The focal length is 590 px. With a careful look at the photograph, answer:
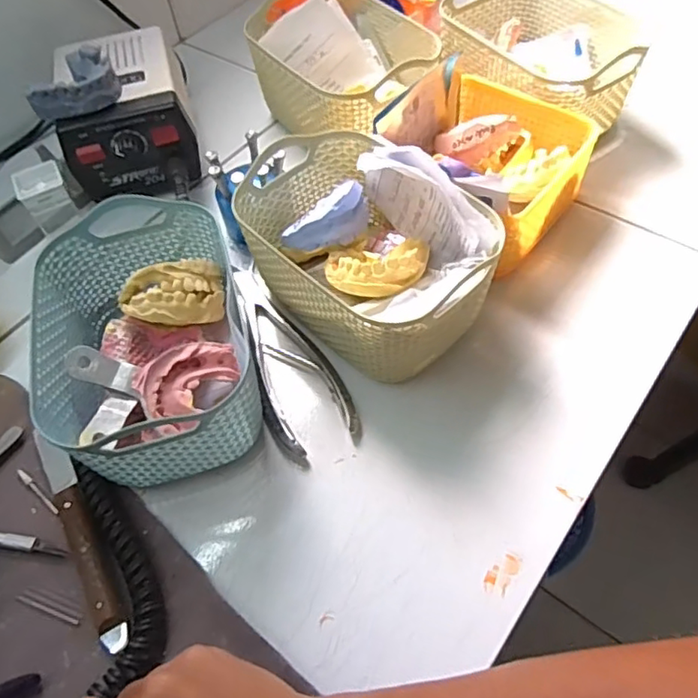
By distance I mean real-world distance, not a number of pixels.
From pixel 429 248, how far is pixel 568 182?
121 mm

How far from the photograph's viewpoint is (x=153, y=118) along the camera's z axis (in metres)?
0.47

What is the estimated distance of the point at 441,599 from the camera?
1.064ft

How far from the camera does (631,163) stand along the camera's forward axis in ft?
1.63

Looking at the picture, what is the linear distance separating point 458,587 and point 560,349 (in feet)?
0.58

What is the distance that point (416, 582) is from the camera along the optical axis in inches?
12.99

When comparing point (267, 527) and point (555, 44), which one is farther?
point (555, 44)

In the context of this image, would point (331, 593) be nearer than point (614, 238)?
Yes

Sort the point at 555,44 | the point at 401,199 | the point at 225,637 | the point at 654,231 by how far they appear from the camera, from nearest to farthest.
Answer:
the point at 225,637 < the point at 401,199 < the point at 654,231 < the point at 555,44

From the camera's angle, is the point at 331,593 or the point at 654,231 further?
the point at 654,231

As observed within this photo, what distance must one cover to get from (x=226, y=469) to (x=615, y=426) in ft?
0.81

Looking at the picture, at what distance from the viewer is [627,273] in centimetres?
43.9

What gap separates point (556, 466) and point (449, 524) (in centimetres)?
7.6

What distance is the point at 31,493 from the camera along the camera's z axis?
0.37 meters

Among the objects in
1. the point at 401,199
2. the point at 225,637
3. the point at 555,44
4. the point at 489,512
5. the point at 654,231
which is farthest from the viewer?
the point at 555,44

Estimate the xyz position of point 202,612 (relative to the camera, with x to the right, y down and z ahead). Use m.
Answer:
(-0.080, 0.144, 0.321)

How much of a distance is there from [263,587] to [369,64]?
0.43m

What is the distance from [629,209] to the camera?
472 millimetres

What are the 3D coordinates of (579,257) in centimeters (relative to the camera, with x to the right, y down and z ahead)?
(17.6, -7.0, 45.0)

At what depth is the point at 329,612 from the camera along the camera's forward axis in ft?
1.06

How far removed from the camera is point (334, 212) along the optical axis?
400 mm

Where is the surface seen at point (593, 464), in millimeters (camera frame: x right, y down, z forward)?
(149, 70, 359)

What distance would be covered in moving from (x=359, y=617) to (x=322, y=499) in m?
0.07
